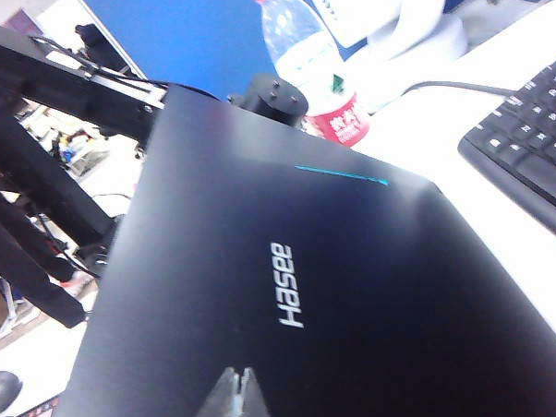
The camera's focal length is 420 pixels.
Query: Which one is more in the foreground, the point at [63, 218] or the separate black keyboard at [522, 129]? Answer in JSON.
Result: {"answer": "separate black keyboard at [522, 129]"}
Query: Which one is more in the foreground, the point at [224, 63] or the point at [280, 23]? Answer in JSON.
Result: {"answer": "point at [280, 23]"}
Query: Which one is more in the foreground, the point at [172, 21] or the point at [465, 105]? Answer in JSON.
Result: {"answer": "point at [465, 105]"}
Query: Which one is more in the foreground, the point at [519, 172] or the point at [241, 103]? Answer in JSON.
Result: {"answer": "point at [519, 172]"}
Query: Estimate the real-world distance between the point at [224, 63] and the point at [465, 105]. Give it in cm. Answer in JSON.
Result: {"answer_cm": 43.5}
